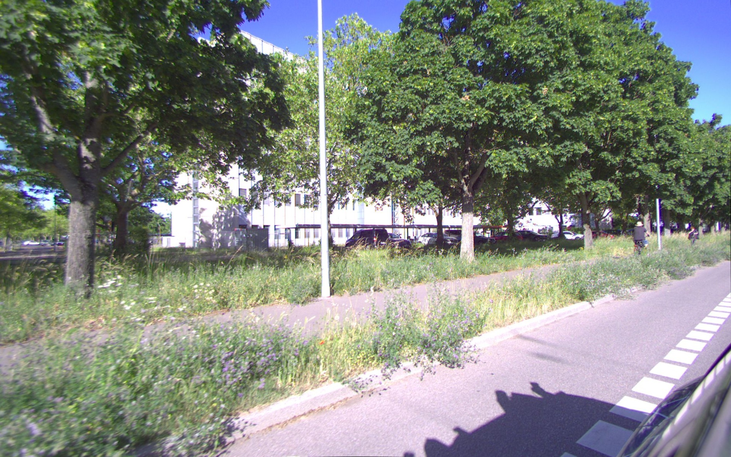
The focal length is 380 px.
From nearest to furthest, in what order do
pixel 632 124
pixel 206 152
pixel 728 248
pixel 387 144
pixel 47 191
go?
pixel 206 152 → pixel 387 144 → pixel 632 124 → pixel 728 248 → pixel 47 191

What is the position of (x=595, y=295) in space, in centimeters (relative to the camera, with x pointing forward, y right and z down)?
(736, 457, 134)

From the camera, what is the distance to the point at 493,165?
11.0 m

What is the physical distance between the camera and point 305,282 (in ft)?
26.0

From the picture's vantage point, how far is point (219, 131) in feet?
25.7

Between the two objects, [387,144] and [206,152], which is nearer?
[206,152]

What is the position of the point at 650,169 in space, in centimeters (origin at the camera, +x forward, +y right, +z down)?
(1804, 1385, -252)

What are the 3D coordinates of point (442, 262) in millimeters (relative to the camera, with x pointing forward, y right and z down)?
(11614, 2530, 1131)

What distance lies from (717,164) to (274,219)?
44.1 m

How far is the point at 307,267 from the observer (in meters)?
9.38

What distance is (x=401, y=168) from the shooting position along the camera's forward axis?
11.5 m

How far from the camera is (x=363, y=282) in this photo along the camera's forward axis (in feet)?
29.7

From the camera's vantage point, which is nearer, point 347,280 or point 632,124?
point 347,280

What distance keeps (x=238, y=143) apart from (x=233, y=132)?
15.8 inches

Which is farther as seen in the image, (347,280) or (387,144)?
(387,144)

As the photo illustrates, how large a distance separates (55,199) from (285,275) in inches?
1201

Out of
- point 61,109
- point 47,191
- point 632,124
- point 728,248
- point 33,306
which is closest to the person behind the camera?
point 33,306

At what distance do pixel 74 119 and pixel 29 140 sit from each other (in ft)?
5.78

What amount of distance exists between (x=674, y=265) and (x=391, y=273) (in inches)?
373

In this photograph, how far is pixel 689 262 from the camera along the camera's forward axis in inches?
491

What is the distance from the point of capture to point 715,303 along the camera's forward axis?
7485 millimetres

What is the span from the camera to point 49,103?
6232 mm

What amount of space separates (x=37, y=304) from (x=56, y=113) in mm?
3516
